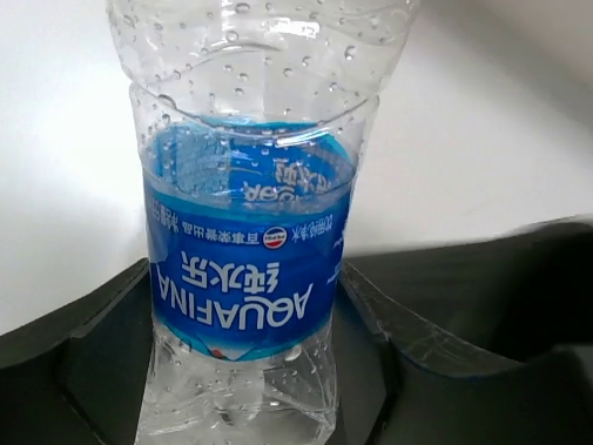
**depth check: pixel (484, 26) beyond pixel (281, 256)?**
yes

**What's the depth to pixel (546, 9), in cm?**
About 52.6 centimetres from the camera.

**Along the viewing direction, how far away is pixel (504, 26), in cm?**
Approximately 56.5 centimetres.

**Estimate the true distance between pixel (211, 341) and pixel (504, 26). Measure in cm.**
I'd say 58.7 centimetres.

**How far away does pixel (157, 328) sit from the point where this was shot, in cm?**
12.8 centimetres.

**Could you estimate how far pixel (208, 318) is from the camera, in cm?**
Roughly 11.4 centimetres from the viewpoint.

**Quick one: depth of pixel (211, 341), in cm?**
It's 11.6 centimetres away.

